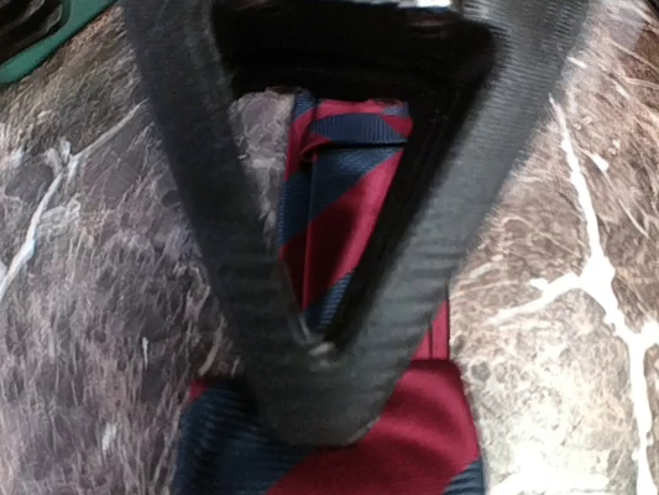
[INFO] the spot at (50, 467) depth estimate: 100 mm
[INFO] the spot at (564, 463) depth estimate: 95 mm
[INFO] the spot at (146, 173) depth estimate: 159 mm
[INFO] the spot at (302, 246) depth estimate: 126 mm
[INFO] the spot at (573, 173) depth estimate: 147 mm
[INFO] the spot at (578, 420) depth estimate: 101 mm
